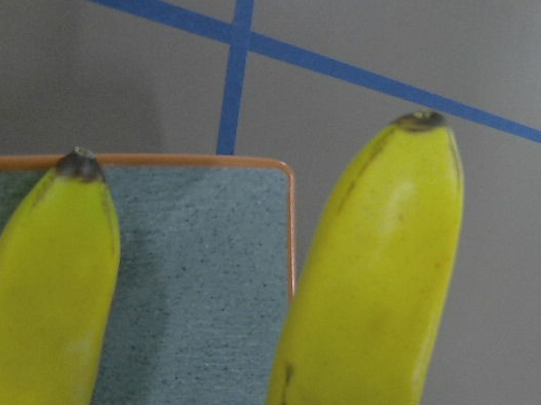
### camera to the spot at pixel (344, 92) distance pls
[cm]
~27.4 cm

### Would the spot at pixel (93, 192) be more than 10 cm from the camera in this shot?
yes

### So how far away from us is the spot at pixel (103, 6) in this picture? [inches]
~8.0 in

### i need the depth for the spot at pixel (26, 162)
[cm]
~16.7 cm

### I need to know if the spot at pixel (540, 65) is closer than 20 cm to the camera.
no

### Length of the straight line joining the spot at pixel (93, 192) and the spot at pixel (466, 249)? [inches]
~11.3 in

